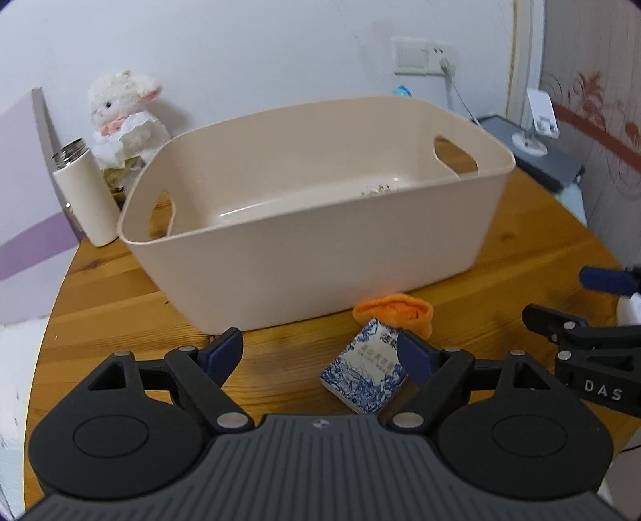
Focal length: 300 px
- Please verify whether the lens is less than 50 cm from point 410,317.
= Yes.
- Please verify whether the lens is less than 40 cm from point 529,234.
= Yes.
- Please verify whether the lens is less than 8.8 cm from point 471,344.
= No.
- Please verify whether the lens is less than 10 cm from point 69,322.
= No.
